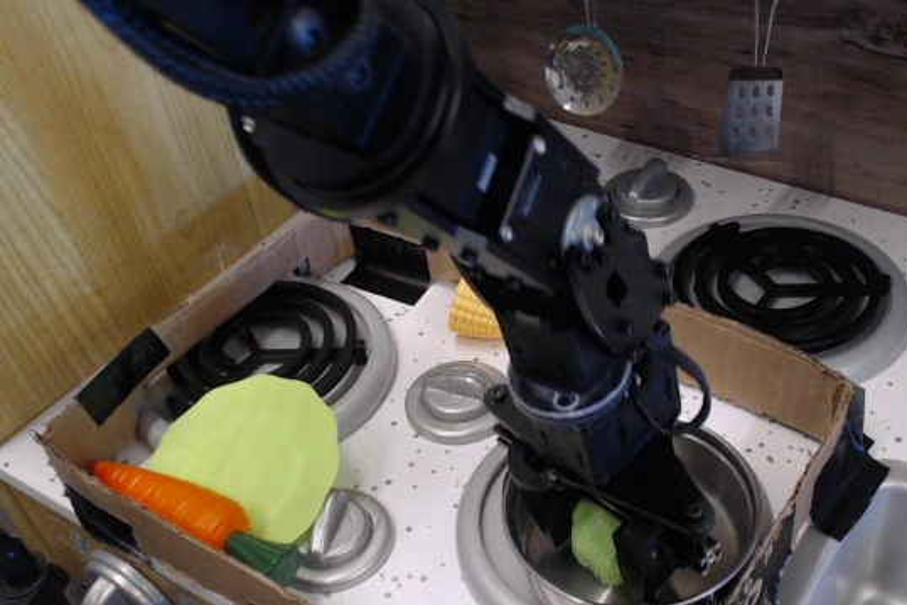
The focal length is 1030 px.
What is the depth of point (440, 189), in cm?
22.6
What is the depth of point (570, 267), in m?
0.262
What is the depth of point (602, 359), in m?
0.309
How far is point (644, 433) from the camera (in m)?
0.350
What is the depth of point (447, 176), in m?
0.227
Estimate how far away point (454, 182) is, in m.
0.230
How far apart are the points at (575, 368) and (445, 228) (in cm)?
8.0
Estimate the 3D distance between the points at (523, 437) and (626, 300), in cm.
9.1
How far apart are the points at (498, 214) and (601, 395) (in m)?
0.091
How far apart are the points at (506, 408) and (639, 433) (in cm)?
5.6
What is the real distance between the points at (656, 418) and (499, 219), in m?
0.132
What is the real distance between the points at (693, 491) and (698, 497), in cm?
0.3
